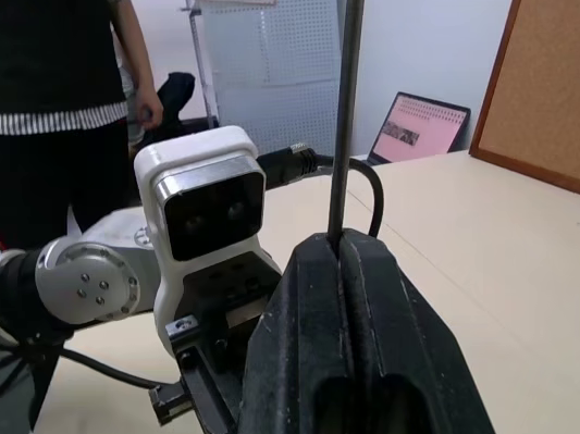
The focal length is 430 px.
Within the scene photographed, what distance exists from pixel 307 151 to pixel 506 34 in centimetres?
74.3

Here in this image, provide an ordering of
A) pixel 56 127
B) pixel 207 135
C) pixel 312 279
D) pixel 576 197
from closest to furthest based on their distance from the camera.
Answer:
pixel 312 279 → pixel 207 135 → pixel 576 197 → pixel 56 127

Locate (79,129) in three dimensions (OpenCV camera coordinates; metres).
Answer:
(-0.468, -0.194, 0.948)

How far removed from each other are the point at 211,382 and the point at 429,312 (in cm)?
10.5

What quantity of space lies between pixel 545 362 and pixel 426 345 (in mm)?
339

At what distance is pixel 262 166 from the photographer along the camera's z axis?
0.177 metres

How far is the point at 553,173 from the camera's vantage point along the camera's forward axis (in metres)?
0.664

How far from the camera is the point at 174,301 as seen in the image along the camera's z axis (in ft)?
0.603

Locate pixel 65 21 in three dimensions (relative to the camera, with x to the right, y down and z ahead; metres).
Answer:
(-0.474, -0.415, 0.891)

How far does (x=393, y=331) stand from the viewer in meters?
0.063

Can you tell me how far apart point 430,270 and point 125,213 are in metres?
0.327

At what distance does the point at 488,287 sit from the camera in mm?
428

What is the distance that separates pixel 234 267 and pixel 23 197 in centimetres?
94.4

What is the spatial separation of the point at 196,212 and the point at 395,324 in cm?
11.0

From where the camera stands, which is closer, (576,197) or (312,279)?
(312,279)

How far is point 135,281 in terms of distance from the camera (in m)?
0.244

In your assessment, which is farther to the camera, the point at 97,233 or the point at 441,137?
the point at 441,137

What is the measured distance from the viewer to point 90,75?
0.930m

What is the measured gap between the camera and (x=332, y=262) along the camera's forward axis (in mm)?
79

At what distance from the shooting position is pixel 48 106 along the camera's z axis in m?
0.909

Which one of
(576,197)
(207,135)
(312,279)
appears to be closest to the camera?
(312,279)

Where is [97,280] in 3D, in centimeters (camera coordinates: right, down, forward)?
(-10.7, 3.5, 24.0)

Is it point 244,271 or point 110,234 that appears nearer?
point 244,271
